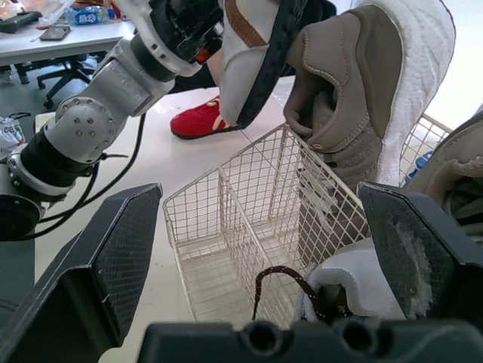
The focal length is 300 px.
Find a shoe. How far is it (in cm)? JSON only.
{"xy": [200, 121], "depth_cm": 58.0}
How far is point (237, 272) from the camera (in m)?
0.380
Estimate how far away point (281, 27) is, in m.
0.193
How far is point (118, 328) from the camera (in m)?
0.067
